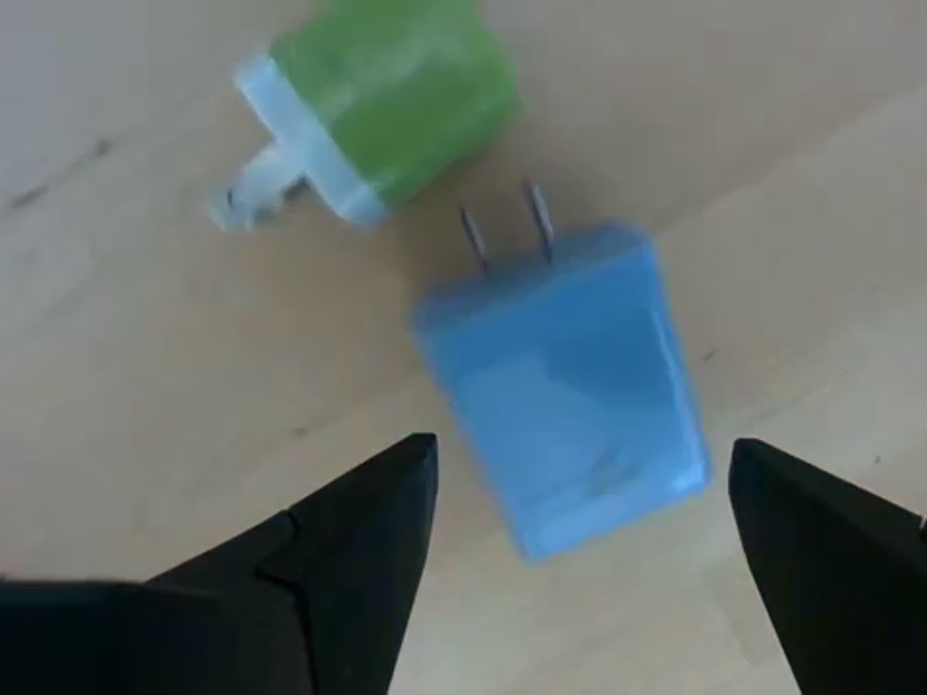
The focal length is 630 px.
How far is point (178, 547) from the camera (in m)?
0.138
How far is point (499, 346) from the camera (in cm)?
10.9
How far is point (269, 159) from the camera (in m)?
0.095
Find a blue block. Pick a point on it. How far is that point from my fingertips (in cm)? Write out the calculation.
Where the fingertips would meet: at (581, 463), depth ≈ 11.0 cm
Blue block: at (549, 344), depth ≈ 11.0 cm
Ahead = object depth − fingertip depth = 11.0 − 11.0 = 0.0 cm
Right of the fingertips ≈ -0.6 cm
Down from the fingertips ≈ -2.1 cm
Straight-line distance = √(ahead² + right² + down²) = √(0.0² + (-0.6)² + (-2.1)²) = 2.2 cm
